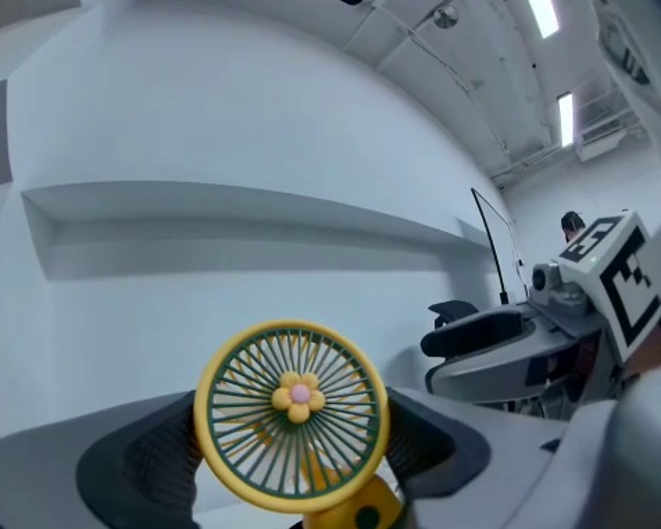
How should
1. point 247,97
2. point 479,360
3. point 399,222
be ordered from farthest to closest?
point 399,222 > point 247,97 > point 479,360

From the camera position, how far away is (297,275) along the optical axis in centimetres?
59.7

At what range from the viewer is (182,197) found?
37.4cm

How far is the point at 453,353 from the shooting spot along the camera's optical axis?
187 millimetres

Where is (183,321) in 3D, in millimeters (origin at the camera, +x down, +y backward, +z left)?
(124, -385, 325)

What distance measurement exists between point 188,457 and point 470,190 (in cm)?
212.3

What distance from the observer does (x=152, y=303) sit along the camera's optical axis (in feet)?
1.16

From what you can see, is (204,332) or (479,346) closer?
(479,346)

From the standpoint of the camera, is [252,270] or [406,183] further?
[406,183]

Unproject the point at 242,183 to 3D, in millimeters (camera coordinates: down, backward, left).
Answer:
(-174, -406, 180)

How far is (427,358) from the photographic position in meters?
0.86

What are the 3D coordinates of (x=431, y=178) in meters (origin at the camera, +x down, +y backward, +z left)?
(-0.464, -1.081, -0.546)

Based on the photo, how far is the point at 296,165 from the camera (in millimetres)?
515

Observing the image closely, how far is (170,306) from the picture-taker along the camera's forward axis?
37.6 cm

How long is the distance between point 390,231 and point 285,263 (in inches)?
18.63

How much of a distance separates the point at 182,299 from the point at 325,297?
39.7cm

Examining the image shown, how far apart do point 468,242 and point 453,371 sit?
4.441 feet

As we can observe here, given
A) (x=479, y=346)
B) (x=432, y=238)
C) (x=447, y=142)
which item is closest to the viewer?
(x=479, y=346)

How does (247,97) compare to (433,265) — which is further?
(433,265)

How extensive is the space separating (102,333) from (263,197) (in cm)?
47.8

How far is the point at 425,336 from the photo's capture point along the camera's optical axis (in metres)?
0.20

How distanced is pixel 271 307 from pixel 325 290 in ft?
0.60

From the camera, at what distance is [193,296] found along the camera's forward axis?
414 mm
